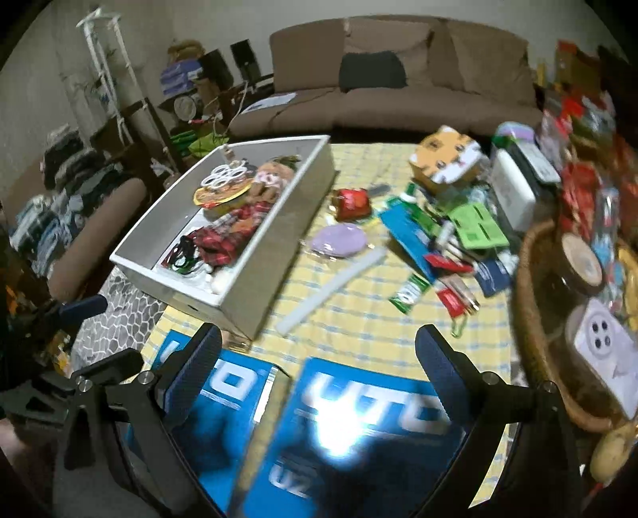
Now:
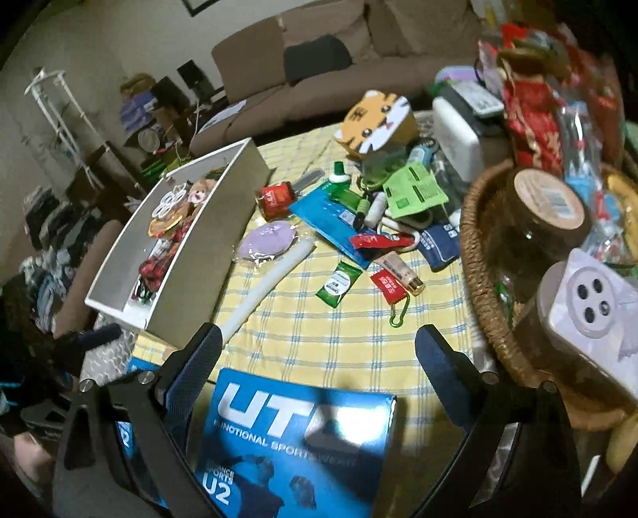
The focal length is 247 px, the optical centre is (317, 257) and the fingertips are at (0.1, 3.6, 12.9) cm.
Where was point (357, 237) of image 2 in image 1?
[432, 257]
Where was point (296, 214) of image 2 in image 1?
[384, 223]
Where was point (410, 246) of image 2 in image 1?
[469, 273]
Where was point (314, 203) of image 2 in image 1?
[397, 217]
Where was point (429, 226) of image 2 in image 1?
[485, 259]
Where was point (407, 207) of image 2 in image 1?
[476, 241]
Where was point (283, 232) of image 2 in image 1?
[357, 236]
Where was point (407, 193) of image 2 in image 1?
[475, 228]
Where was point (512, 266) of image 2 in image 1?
[545, 302]
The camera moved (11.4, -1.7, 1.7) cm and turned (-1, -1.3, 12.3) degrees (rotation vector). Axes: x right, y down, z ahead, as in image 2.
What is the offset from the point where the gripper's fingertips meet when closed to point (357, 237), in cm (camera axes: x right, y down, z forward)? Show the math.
In image 1: (432, 257)
Lens distortion: too large to triangulate
Estimated depth ≈ 29.5 cm
Right of the camera = (x - centre x) · depth / focal length = (357 - 317) · 29.5 / 247 = 4.8 cm
Down from the camera = (y - centre y) · depth / focal length = (237 - 257) · 29.5 / 247 = -2.4 cm
From the fingertips = (right, down, depth) - fingertips = (4.8, -2.4, 29.5) - (0.1, 3.6, 12.9) = (4.7, -6.0, 16.6) cm
Between the fingers? no
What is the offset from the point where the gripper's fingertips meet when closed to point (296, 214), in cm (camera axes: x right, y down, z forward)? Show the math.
In image 1: (384, 223)
Lens distortion: small
With the camera's turn undone = (384, 223) rotated by (1, 1.3, -12.3) degrees = (381, 204)
Parallax in x = 381 - 296 = 85 px
Pixels from centre = 381 - 317 = 64 px
Depth = (focal length · move right - pixels from centre · move ahead) / parallax = (247 · 11.4 - 64 · 1.7) / 85 = (2815.8 - 108.8) / 85 = 2707 / 85 = 31.8 cm
Right of the camera = (x - centre x) · depth / focal length = (296 - 317) · 31.8 / 247 = -2.7 cm
Down from the camera = (y - centre y) · depth / focal length = (214 - 257) · 31.8 / 247 = -5.5 cm
From the fingertips = (right, down, depth) - fingertips = (-2.7, -5.5, 31.8) - (0.1, 3.6, 12.9) = (-2.8, -9.1, 18.9) cm
Between the fingers? no
